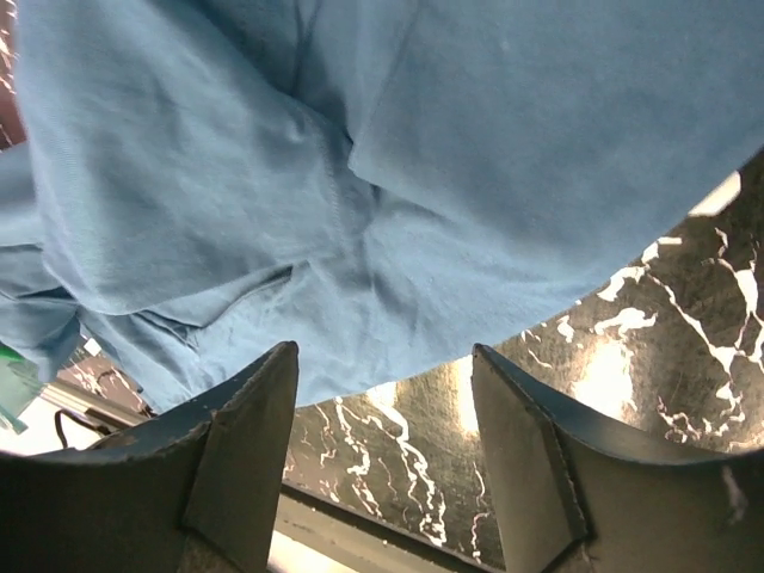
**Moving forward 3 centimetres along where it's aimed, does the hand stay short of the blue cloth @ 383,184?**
Yes.

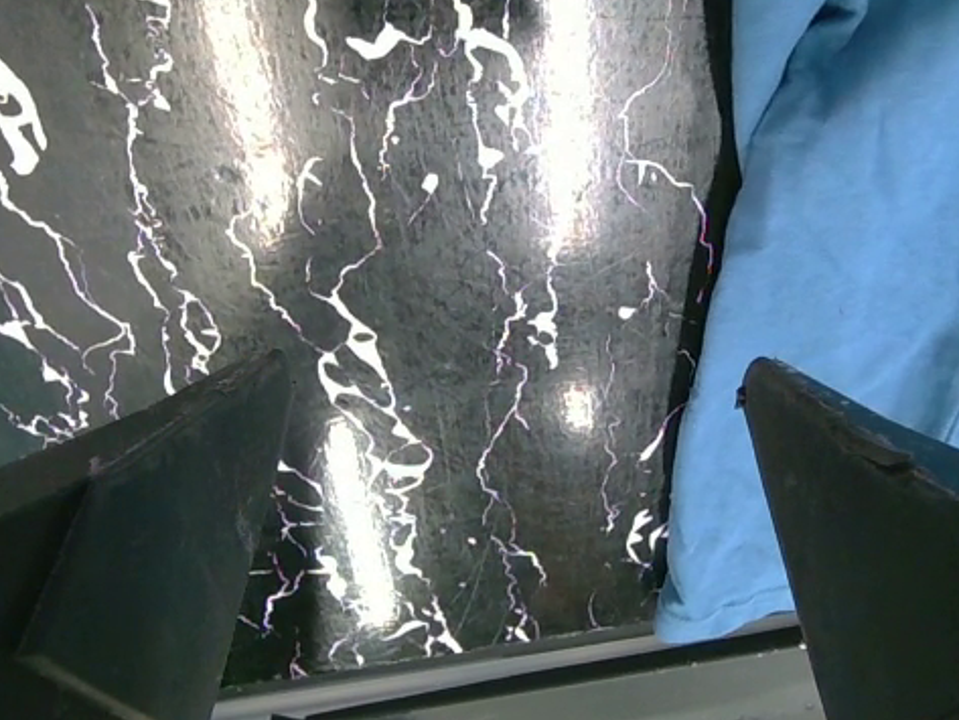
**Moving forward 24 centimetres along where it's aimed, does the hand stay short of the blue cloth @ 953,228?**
No.

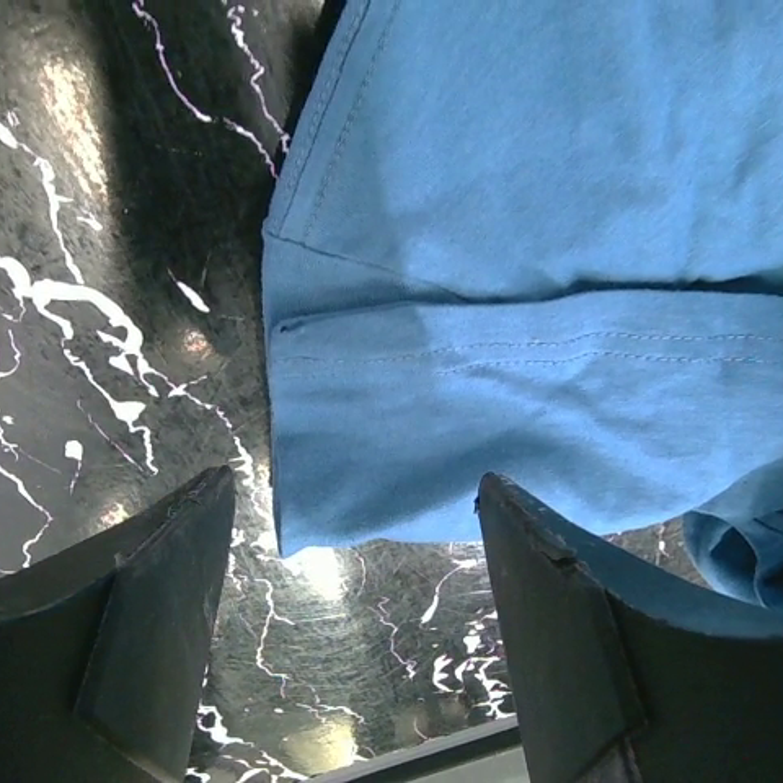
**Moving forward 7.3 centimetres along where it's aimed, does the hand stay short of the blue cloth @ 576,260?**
No.

